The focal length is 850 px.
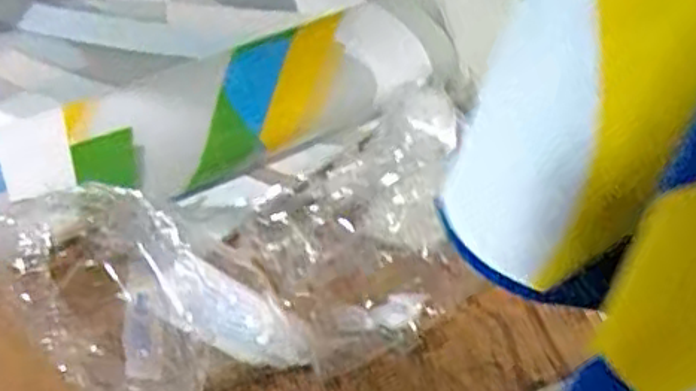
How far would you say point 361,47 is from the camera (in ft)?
2.97

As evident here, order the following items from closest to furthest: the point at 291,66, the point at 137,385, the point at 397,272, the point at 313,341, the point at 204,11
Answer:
the point at 137,385
the point at 313,341
the point at 397,272
the point at 291,66
the point at 204,11

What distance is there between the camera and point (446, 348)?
689 mm

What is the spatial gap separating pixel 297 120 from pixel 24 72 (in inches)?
12.75

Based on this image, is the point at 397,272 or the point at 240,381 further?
the point at 397,272

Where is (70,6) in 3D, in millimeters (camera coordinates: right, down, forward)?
(-323, -219, 991)

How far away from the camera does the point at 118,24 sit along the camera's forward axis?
3.218 feet

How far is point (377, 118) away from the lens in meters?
0.89

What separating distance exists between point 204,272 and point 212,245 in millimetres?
55

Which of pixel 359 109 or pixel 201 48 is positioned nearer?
pixel 359 109

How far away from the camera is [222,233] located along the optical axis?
76.7cm

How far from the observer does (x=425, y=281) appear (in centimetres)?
72.8

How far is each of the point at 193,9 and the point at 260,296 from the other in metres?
0.44

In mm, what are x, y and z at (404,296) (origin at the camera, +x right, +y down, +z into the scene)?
(48, 85, 718)

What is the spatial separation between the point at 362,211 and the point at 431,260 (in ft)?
0.24

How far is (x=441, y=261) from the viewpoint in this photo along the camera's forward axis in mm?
732

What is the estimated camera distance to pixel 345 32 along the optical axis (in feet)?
2.95

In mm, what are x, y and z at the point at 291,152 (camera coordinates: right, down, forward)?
(-56, -42, 848)

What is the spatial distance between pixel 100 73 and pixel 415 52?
14.36 inches

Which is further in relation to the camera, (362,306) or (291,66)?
(291,66)

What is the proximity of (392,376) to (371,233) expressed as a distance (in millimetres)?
142

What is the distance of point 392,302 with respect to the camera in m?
0.72

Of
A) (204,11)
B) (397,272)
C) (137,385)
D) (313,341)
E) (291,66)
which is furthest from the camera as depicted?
(204,11)
